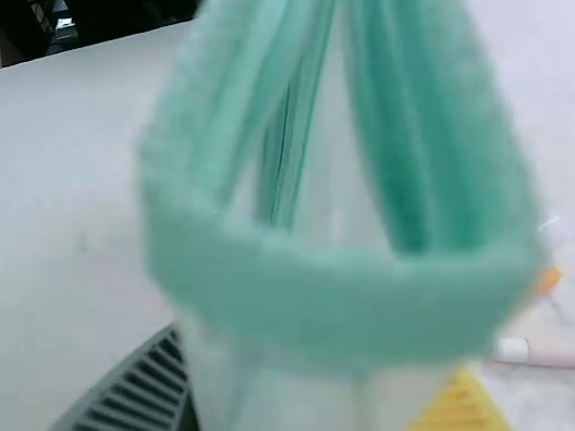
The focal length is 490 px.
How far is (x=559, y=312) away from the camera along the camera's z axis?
0.817 feet

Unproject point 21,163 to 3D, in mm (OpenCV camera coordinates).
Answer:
(-184, -36, 333)

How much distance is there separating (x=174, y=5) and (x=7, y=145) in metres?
0.292

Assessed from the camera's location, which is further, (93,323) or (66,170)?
(66,170)

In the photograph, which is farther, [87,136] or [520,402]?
[87,136]

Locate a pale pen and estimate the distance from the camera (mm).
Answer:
[559,355], 237 mm

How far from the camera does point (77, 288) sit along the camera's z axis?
27.0cm

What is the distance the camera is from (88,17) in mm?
564

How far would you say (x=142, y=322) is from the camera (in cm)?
25.6

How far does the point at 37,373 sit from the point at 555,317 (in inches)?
10.16

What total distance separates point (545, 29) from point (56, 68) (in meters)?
0.387

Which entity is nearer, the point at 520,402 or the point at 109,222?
the point at 520,402

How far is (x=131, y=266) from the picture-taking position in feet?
0.910

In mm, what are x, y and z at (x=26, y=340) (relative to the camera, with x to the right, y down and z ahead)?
(-137, 66, 253)

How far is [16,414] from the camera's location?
0.231 metres

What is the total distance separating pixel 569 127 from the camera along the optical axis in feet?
1.061

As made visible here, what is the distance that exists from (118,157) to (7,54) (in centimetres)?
101.5

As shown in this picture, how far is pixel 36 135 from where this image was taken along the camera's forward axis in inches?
13.77

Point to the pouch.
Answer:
[329,291]
